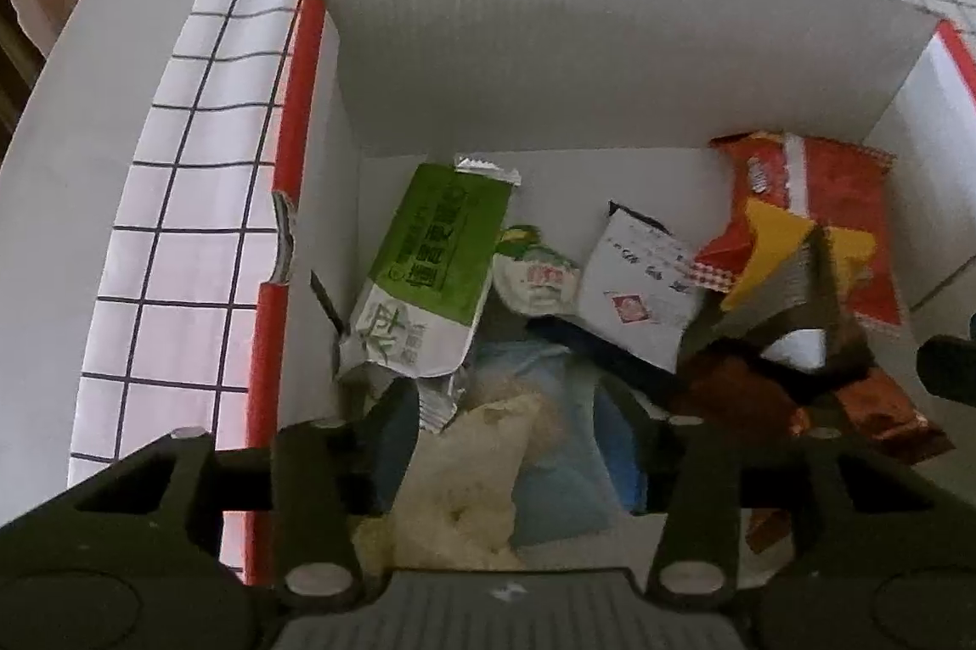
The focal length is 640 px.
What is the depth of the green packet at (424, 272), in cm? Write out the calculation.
Actual size: about 4.6 cm
Endpoints: (376, 255), (486, 295)
Size in the image = sqrt((486 - 376)^2 + (295 - 255)^2) = 117 px
Distance = focal length * actual size / size in the image = 640 * 4.6 / 117 = 25.2 cm
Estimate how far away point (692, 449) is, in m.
0.089
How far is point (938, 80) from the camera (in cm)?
24.0
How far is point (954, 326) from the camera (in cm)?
23.8
